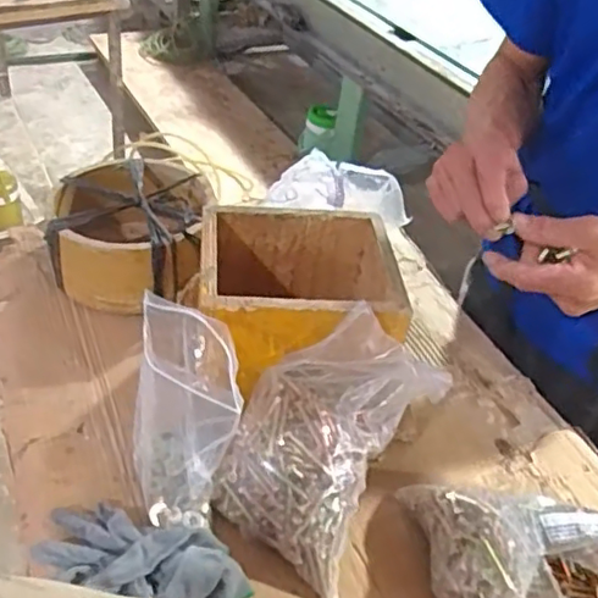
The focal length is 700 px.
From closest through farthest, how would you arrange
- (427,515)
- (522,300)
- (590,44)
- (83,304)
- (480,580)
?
1. (480,580)
2. (427,515)
3. (590,44)
4. (83,304)
5. (522,300)

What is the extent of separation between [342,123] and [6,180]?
133.4cm

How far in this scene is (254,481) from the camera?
655mm

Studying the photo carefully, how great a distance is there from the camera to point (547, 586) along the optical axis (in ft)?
2.133

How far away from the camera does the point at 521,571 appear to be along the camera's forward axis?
2.053 feet

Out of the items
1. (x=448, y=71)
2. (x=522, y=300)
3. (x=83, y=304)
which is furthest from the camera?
(x=448, y=71)

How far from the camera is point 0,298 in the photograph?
901 mm

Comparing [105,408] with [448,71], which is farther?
[448,71]

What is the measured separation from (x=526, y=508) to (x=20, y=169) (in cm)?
248.8

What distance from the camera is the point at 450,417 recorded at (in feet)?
2.728

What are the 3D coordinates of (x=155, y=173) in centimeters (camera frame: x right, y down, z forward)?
(-21.1, -18.4, 101.0)

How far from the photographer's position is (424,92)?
2343 millimetres

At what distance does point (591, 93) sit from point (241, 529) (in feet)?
1.924

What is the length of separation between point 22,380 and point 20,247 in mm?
249

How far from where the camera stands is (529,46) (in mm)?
861

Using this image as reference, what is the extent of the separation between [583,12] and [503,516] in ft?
1.750

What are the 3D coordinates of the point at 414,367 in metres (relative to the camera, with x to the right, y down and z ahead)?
(0.115, 0.069, 0.714)

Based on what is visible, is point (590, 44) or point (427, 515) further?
point (590, 44)

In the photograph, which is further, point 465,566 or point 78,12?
point 78,12

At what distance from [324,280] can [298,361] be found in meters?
0.200

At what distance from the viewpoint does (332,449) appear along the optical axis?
2.152 feet

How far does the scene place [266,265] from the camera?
2.798 feet

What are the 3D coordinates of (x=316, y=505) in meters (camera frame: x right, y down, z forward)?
(0.015, 0.187, 0.640)
